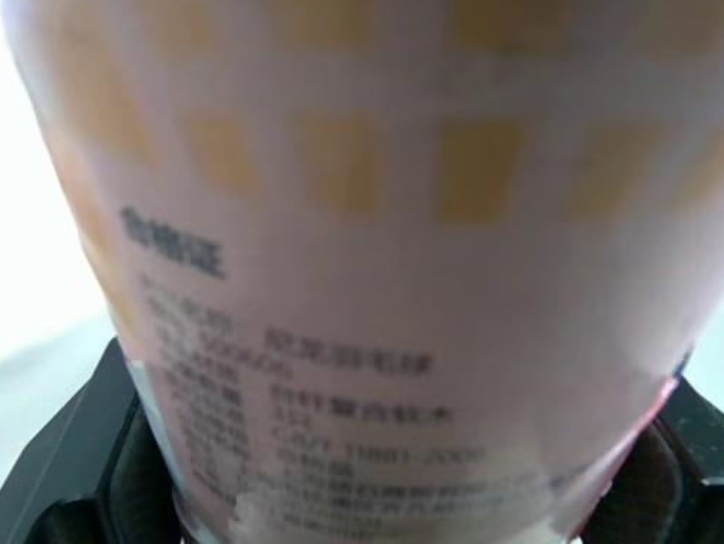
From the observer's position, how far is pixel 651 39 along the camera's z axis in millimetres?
39

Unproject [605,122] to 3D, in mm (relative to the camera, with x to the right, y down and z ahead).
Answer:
(18, -11, 41)

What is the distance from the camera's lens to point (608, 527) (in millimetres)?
71

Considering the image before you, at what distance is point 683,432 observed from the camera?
64 mm

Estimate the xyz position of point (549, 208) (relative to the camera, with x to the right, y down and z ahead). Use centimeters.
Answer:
(1.4, -0.5, 4.4)

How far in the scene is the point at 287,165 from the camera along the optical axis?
1.66 inches

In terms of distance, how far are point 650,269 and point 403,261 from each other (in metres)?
0.022

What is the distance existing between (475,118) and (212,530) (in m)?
0.053

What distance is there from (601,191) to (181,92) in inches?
1.30

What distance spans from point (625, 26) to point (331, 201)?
0.076 ft

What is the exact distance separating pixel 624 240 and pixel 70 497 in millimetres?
58

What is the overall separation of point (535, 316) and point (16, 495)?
0.055 m

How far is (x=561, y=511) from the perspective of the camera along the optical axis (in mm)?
63

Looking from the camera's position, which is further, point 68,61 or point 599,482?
point 599,482

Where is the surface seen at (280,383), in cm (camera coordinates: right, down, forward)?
(-0.8, 1.0, 5.3)

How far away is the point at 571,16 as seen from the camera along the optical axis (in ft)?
0.122

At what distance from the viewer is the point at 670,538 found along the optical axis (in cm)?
6.3

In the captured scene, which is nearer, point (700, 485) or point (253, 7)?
point (253, 7)

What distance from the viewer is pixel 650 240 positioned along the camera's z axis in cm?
4.8

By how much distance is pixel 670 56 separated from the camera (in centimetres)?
4.0
